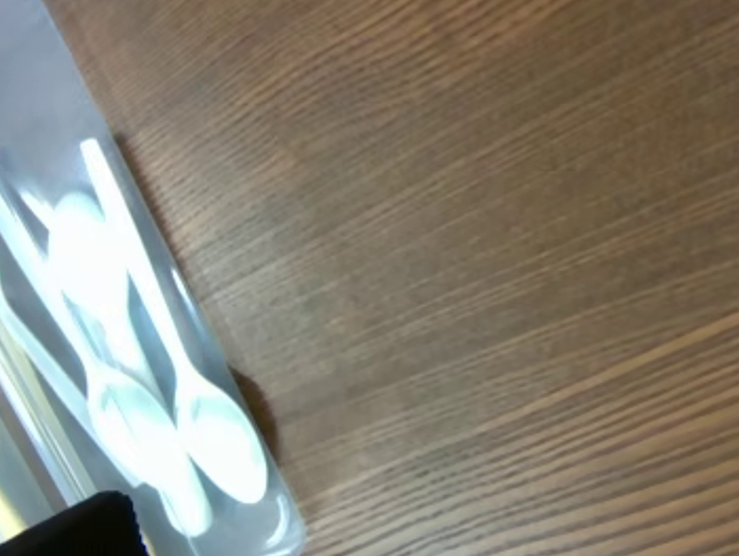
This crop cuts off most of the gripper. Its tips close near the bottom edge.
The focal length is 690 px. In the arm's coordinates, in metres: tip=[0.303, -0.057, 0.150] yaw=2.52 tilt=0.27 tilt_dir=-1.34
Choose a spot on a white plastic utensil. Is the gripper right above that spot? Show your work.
White plastic utensil: at (136, 432)
Going straight down, the gripper lands at: (564, 265)
Gap right in the image ≈ -0.190 m
Gap up in the image ≈ -0.088 m
Image right, in the arm's axes = (cos(yaw), sin(yaw)) = (cos(2.52), sin(2.52)) = (-0.813, 0.582)
Image up, in the arm's axes = (-sin(yaw), cos(yaw)) = (-0.582, -0.813)
Move = gap right × image right + gap up × image up = -0.190 × (-0.813, 0.582) + (-0.088) × (-0.582, -0.813) = (0.206, -0.039) m
Goal = tip + move = (0.303, -0.057) + (0.206, -0.039) = (0.509, -0.096) m
Distance to move = √(0.206² + (-0.039)²) = 0.210 m
Lined up (within 0.02 m)? 0.210 ≥ 0.02, so no
